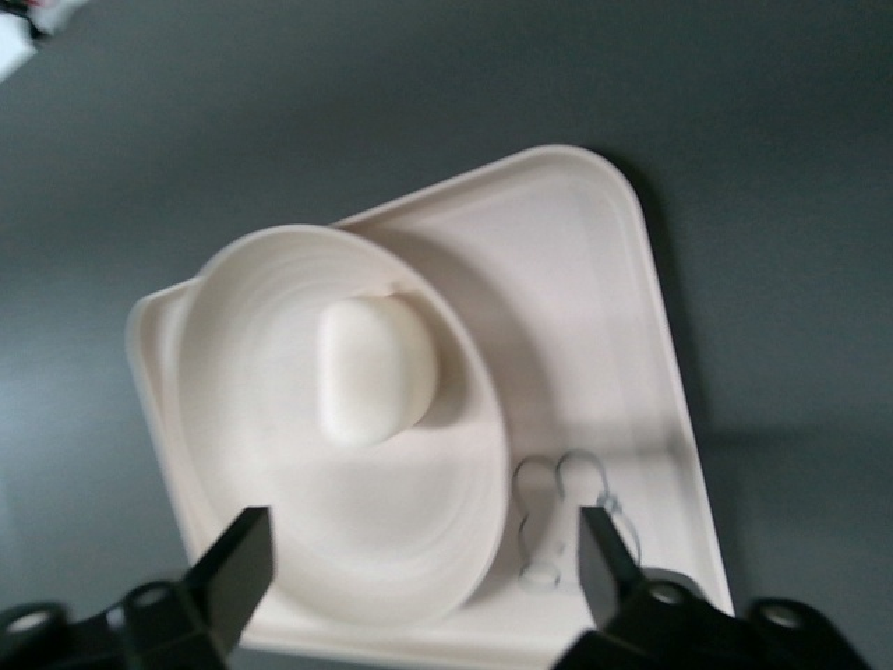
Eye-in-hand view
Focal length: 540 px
Answer with the object that is smaller in real life, the plate seen at (388, 526) or the small off-white bun seen at (377, 387).
small off-white bun
Imagine someone sliding the small off-white bun seen at (377, 387) over to the tray seen at (532, 243). Right or left, in the image?
right
Horizontal position check: is the plate seen at (388, 526) right or left of the tray seen at (532, 243) in the image?
left
Which way in the image, up or down, should the robot move the tray seen at (532, 243) to put it at the plate seen at (388, 526)?
down
